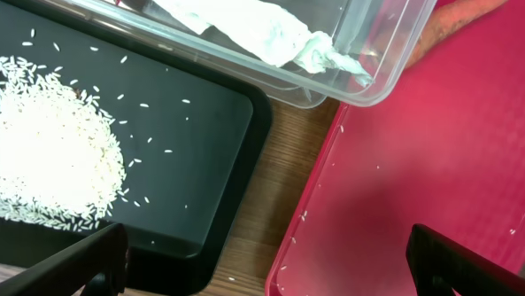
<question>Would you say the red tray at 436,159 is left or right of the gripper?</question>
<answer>Right, judging by the image.</answer>
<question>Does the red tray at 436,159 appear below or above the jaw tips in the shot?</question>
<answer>The red tray at 436,159 appears above the jaw tips in the shot.</answer>
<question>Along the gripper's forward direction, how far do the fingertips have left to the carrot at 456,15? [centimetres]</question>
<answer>The carrot at 456,15 is 19.6 centimetres ahead.</answer>
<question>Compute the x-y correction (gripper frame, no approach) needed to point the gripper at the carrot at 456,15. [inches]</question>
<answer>It's 6.3 inches right and 2.3 inches up in the gripper's frame.</answer>
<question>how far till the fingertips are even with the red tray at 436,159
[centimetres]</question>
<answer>Close to 19.0 centimetres.</answer>
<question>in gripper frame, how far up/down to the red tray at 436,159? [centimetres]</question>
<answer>Go 8.0 centimetres down.</answer>
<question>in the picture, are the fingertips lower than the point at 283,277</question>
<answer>No.</answer>
